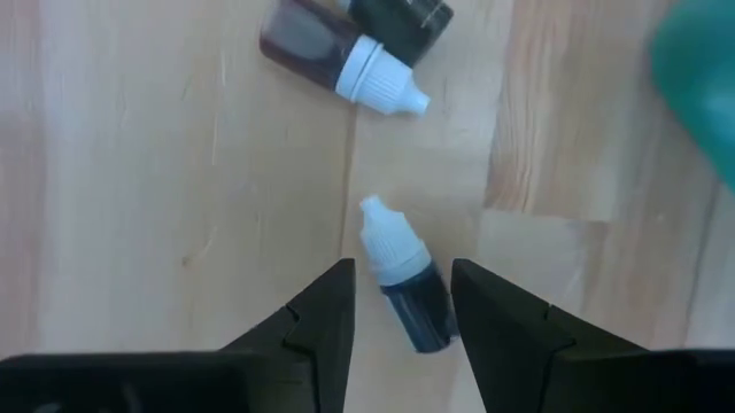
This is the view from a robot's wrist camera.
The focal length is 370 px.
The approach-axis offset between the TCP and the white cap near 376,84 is 1 centimetre.
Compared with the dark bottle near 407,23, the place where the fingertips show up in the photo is lower.
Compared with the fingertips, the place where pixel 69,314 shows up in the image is lower.
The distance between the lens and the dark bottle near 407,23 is 10 centimetres.
